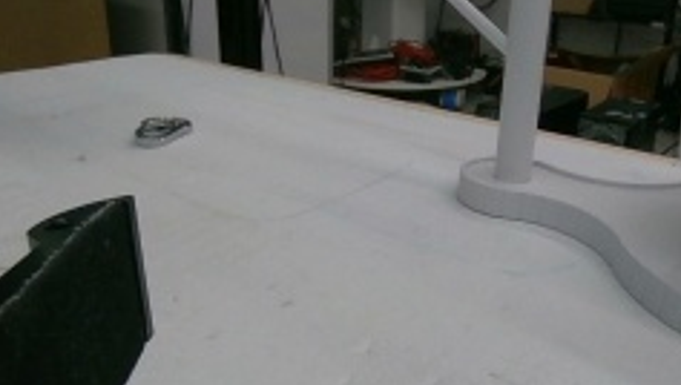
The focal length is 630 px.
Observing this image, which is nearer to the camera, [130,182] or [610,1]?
[130,182]

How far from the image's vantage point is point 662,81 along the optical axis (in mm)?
2618

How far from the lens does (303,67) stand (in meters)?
2.74

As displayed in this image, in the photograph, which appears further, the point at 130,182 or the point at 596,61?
the point at 596,61

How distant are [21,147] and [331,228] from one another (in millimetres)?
244

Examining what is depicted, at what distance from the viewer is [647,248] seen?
258 mm

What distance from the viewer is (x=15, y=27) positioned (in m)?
1.83

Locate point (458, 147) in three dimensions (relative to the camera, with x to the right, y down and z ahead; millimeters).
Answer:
(81, -30, 423)

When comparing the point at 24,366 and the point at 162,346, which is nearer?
the point at 24,366

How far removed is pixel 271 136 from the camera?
1.480ft

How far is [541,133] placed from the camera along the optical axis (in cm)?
45.6

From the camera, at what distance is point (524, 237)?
301 mm

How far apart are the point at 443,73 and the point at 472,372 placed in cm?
310.8

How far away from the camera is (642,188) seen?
32.4cm

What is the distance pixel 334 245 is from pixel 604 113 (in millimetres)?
1589

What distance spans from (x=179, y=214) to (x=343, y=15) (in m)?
3.03

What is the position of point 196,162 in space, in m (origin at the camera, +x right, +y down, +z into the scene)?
(-0.090, -0.019, 0.400)
